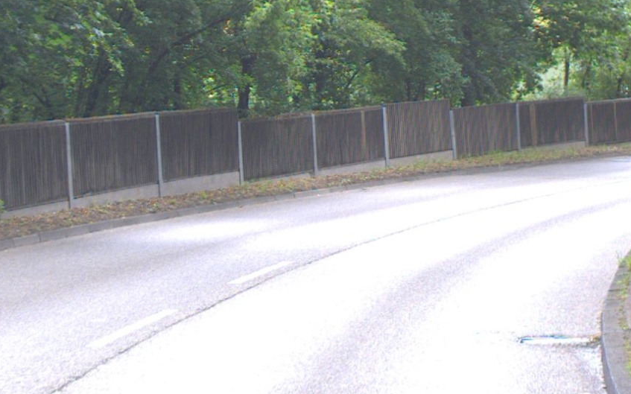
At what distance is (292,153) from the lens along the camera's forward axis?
40.7 m

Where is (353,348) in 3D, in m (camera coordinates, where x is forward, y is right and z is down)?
(16.75, 0.25, 0.99)

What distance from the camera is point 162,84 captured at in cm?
3888

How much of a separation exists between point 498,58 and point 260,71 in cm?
1556

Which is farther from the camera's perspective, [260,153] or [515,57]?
[515,57]

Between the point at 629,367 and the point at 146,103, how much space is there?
2488cm

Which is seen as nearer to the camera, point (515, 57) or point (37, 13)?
point (37, 13)

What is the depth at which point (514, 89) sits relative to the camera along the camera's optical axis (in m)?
55.2

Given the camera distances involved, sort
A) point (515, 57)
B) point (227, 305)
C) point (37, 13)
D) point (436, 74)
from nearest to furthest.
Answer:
1. point (227, 305)
2. point (37, 13)
3. point (436, 74)
4. point (515, 57)

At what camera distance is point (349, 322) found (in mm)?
18766

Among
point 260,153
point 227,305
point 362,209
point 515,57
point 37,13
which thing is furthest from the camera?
point 515,57

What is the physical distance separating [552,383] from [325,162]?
27545 mm

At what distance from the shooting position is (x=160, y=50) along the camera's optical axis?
36.7 metres

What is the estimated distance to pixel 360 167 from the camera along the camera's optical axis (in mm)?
44359

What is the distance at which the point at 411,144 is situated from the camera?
47178 millimetres

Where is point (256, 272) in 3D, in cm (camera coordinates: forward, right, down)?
(2389, -55, 71)

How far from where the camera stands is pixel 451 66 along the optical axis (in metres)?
51.3

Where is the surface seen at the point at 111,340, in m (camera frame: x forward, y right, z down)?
(17.05, -1.37, 0.95)

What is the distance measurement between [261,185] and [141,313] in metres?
19.6

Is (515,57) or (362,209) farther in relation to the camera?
(515,57)

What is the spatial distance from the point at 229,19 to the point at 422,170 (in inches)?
263

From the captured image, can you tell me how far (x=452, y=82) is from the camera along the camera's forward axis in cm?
5101

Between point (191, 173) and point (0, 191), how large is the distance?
25.9ft
